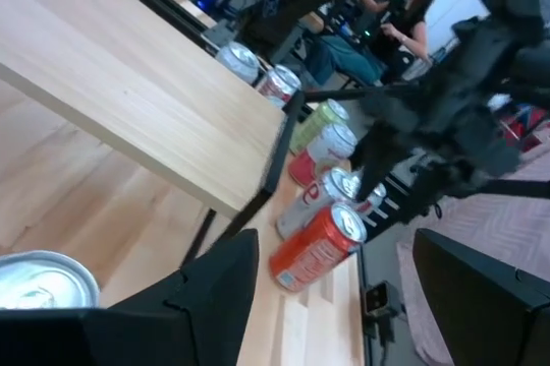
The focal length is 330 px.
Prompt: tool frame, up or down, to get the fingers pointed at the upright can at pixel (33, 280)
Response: Down.

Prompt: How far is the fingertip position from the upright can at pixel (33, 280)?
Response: 147mm.

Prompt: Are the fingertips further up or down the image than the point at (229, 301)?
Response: Up.

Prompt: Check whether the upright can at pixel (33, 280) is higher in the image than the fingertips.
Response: No.

